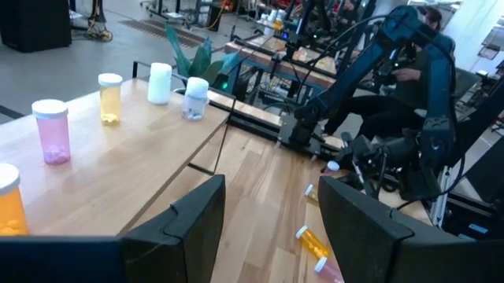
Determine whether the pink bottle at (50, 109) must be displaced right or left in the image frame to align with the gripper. right
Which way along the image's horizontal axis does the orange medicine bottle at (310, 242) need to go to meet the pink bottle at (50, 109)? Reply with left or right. left
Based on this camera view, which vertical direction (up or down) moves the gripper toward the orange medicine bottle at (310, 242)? down
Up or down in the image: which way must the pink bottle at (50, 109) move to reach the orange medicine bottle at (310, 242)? down
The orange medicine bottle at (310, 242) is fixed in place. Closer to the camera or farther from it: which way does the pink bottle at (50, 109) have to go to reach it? farther
